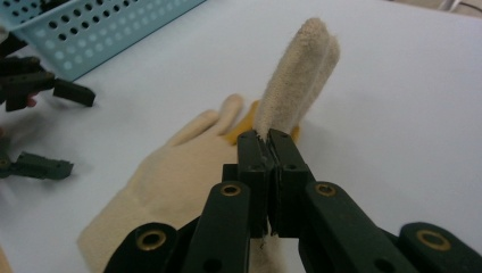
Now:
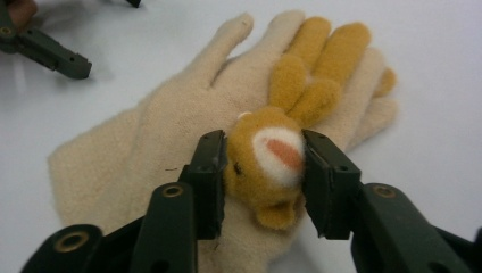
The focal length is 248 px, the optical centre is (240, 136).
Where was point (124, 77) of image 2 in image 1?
[101, 165]
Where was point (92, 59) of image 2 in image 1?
[68, 159]
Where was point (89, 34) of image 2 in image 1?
[57, 139]
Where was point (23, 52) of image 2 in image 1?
[17, 173]
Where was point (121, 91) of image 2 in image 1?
[102, 177]
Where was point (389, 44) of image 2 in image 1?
hidden
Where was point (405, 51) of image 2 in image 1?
hidden
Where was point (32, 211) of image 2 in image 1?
out of view
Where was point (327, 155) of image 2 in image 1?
on the gripper
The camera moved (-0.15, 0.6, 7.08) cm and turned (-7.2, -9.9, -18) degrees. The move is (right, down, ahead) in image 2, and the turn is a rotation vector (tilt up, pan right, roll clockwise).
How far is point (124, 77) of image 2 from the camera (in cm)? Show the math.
Same point in image 1: (101, 165)
Lens distortion: small
Corrected for the turn = (101, 165) rotated by (7.2, 9.9, 18) degrees = (155, 98)
Parallax in x = 155 − 124 = 31 px
Pixels from centre = 155 − 240 = -85 px
Depth = (focal length × move right − pixels from centre × move ahead) / parallax = (248 × (-0.15) − (-85) × 7.08) / 31 = (-37.2 − (-601.8)) / 31 = 564.6 / 31 = 18.2 cm
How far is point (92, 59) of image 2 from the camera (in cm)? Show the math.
Same point in image 1: (68, 159)
Lens distortion: small
Corrected for the turn = (68, 159) rotated by (7.2, 9.9, 18) degrees = (129, 84)
Parallax in x = 129 − 92 = 37 px
Pixels from centre = 129 − 240 = -111 px
Depth = (focal length × move right − pixels from centre × move ahead) / parallax = (248 × (-0.15) − (-111) × 7.08) / 37 = (-37.2 − (-785.88)) / 37 = 748.68 / 37 = 20.2 cm
